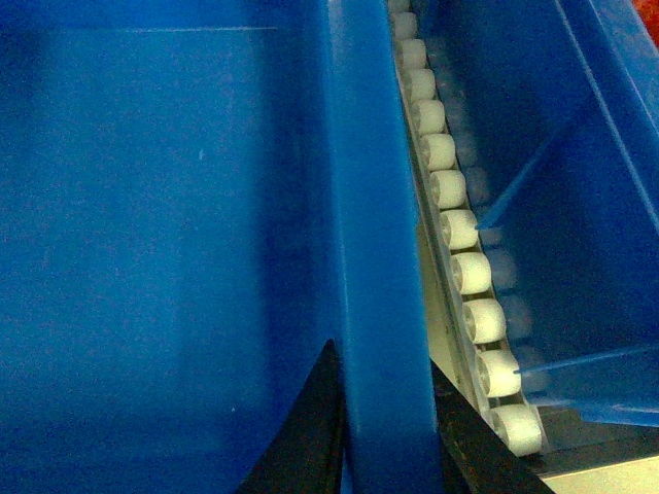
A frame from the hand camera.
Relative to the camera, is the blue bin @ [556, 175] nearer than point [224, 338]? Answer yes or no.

yes

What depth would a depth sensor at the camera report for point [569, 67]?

roughly 6.5 inches

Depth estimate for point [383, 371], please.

roughly 2.8 inches

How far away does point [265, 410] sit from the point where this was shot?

roughly 8.5 inches

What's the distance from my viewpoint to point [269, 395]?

roughly 8.6 inches

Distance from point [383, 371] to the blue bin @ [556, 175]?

roughly 6.4 inches

